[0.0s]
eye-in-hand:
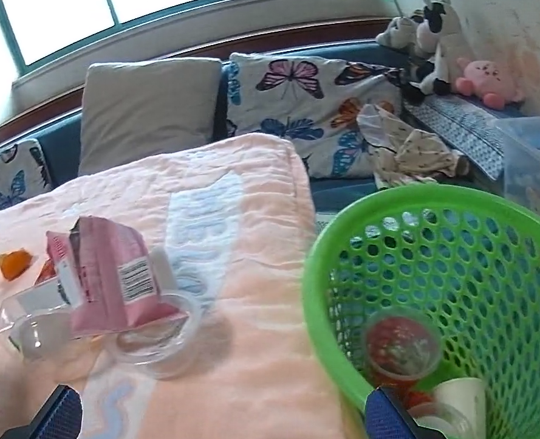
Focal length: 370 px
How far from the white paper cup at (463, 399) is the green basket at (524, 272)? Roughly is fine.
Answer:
15 centimetres.
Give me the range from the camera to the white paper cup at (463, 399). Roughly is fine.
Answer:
33 centimetres.
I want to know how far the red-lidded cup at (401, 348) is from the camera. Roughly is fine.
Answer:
41 centimetres.
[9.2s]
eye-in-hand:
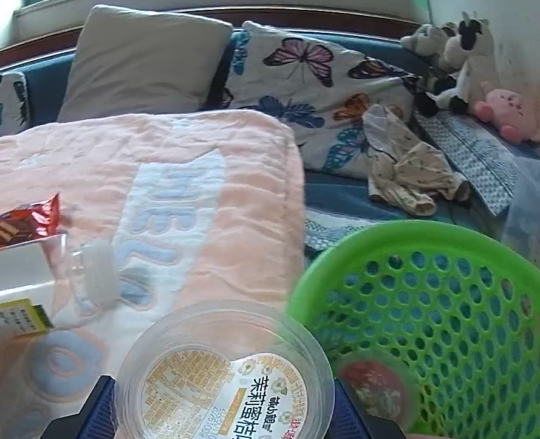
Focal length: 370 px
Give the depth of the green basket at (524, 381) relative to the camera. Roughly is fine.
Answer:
26 centimetres.
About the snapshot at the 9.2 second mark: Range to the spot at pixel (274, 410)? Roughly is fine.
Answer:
10 centimetres.
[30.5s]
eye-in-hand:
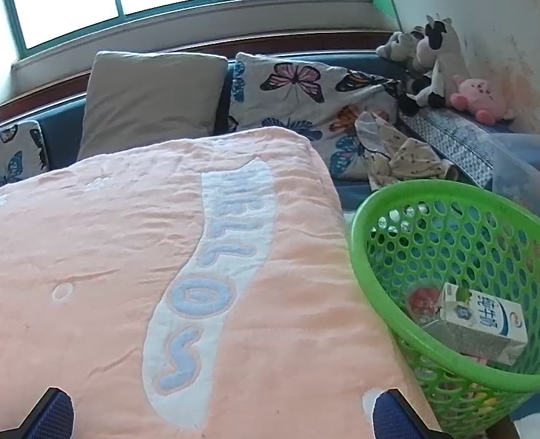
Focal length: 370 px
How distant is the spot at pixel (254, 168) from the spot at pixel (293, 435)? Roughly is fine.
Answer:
38 centimetres.
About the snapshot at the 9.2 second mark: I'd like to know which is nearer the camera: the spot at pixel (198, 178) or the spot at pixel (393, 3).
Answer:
The spot at pixel (198, 178).
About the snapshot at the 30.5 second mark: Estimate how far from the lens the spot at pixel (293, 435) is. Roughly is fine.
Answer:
19 centimetres.
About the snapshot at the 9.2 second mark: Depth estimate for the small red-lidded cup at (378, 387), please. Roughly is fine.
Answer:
34 centimetres.
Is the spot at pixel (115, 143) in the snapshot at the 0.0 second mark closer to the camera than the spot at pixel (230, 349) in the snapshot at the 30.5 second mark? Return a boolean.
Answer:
False
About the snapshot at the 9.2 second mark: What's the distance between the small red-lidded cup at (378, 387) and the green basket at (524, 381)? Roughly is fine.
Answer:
15 centimetres.
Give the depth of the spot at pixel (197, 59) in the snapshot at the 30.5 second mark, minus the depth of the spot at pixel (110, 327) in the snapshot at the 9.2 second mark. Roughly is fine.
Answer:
100 centimetres.
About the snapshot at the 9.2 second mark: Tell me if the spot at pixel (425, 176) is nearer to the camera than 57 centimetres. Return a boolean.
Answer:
False
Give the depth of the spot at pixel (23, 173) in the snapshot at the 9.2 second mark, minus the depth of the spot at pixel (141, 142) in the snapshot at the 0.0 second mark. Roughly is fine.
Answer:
-78 centimetres.
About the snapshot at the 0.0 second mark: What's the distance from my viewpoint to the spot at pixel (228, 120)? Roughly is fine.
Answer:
123 centimetres.
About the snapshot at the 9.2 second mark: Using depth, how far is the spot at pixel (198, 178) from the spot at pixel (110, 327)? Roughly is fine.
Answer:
19 centimetres.
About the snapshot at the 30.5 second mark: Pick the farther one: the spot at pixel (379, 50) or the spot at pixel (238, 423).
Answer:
The spot at pixel (379, 50).
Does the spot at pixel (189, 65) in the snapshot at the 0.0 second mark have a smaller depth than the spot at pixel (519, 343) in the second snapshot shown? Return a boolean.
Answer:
False
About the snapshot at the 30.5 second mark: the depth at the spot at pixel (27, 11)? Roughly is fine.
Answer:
167 centimetres.
